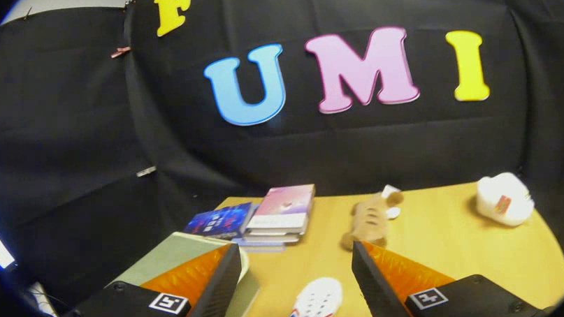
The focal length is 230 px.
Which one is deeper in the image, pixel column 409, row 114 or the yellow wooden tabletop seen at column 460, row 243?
Pixel column 409, row 114.
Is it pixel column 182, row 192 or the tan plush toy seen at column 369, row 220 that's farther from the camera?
Pixel column 182, row 192.
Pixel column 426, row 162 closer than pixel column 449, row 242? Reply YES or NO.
NO.
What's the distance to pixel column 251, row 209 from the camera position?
75 cm.
